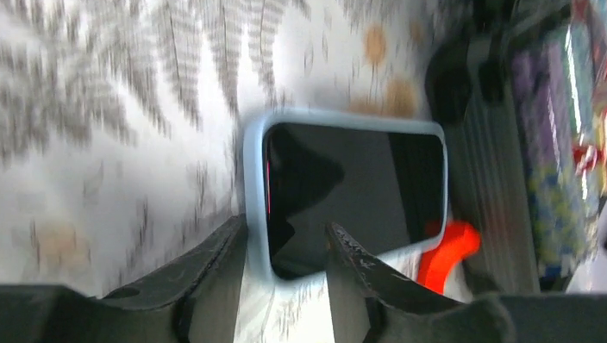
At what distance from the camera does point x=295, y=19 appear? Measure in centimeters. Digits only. 17.3
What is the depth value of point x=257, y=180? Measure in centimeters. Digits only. 14.5
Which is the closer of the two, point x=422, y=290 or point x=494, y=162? point x=422, y=290
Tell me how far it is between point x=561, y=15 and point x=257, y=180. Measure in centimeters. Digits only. 23.6
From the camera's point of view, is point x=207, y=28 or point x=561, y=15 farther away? point x=561, y=15
